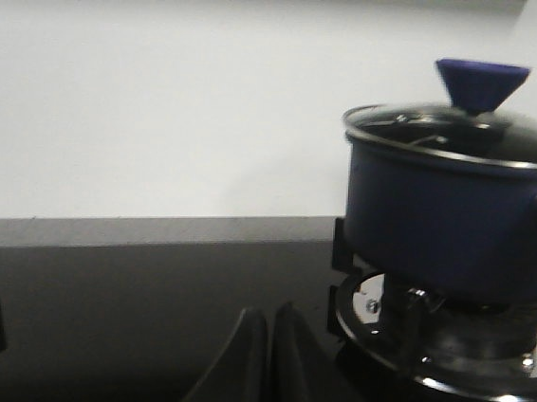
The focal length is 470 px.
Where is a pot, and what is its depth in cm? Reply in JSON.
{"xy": [462, 193], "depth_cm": 25.7}
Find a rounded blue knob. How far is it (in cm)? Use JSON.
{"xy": [478, 85], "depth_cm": 28.8}
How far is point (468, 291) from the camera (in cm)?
27.4
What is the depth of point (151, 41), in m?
0.507
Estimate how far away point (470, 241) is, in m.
0.264
